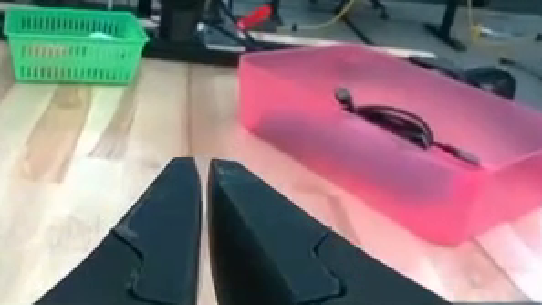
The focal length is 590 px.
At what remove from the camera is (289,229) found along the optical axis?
0.259ft

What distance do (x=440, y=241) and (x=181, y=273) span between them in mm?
421

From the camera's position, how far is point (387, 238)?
0.465 m

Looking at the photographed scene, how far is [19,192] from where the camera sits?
1.358 feet

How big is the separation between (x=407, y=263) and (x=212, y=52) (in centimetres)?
40.4

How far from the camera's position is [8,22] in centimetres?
58.7

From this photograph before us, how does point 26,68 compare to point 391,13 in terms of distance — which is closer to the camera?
point 26,68

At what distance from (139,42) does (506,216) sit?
0.376m

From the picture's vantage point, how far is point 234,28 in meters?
0.783

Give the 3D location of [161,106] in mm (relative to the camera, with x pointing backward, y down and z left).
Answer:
(-603, -47, 114)

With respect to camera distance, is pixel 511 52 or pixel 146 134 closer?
pixel 146 134

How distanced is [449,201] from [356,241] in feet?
0.227

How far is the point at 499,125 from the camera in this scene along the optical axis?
592mm

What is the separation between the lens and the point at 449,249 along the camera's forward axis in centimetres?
46.7

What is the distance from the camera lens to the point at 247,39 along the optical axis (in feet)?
2.539

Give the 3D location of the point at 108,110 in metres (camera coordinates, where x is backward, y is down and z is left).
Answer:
(-0.569, -0.041, 0.160)

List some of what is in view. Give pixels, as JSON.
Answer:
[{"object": "black coiled cable", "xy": [389, 121]}]

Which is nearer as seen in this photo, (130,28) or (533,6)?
(130,28)
